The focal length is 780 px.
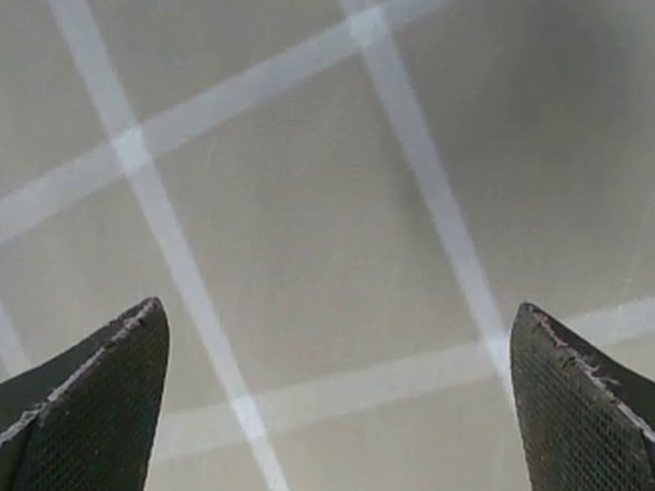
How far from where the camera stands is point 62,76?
0.298 m

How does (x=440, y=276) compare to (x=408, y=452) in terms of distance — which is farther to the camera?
(x=408, y=452)

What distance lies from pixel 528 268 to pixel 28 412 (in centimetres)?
17.0

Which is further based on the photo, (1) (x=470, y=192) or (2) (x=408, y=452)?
(2) (x=408, y=452)

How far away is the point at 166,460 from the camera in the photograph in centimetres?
32.3

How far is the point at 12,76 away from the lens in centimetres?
30.9

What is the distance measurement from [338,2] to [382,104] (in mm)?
34

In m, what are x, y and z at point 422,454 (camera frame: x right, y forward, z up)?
(0.033, 0.268, -0.071)

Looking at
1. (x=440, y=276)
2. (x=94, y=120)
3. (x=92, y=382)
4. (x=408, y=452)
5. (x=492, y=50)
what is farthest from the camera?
(x=94, y=120)

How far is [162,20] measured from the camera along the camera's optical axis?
0.272m

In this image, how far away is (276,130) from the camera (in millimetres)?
262

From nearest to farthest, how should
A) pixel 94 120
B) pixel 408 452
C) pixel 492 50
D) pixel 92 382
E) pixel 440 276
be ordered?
pixel 92 382 < pixel 492 50 < pixel 440 276 < pixel 408 452 < pixel 94 120

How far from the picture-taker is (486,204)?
235mm

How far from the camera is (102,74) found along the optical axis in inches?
11.38

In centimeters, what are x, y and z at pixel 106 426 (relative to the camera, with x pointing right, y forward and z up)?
(-3.3, 12.0, -2.7)

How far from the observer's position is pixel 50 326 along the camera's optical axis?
334 millimetres

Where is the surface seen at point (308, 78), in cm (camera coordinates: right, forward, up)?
(-0.6, 25.2, 5.4)

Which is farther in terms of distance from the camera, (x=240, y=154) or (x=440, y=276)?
(x=240, y=154)

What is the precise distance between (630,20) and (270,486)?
208 mm

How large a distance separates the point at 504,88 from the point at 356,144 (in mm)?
51

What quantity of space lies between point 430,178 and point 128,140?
0.118m

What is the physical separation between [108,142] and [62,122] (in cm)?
2.3

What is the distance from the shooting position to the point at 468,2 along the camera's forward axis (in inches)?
8.77
